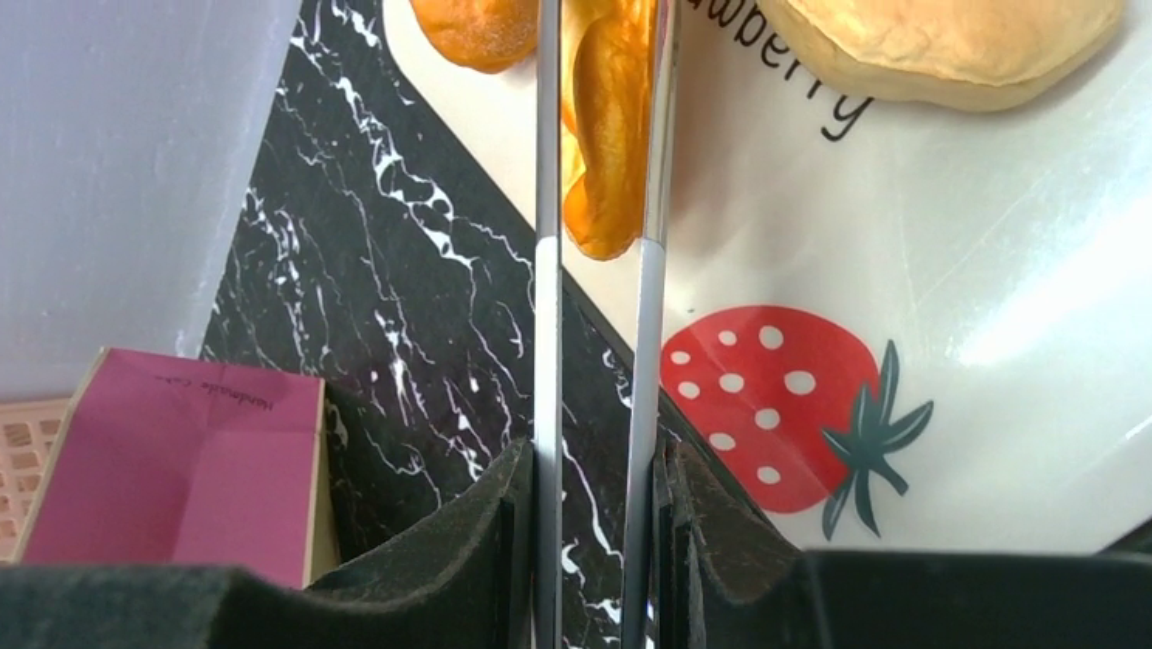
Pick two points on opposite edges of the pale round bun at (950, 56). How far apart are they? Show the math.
Physical span ≈ 6.2 cm
Edge pixels: (796, 56), (1093, 56)
Span in the image = 1093 − 796 = 297 px
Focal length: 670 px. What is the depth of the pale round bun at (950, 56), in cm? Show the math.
Distance = focal length × physical span / span in the image = 670 × 6.2 / 297 = 14.0 cm
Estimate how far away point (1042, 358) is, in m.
0.16
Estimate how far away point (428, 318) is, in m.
0.33
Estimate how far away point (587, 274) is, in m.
0.24
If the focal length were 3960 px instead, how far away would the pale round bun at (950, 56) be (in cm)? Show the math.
Distance = focal length × physical span / span in the image = 3960 × 6.2 / 297 = 82.7 cm
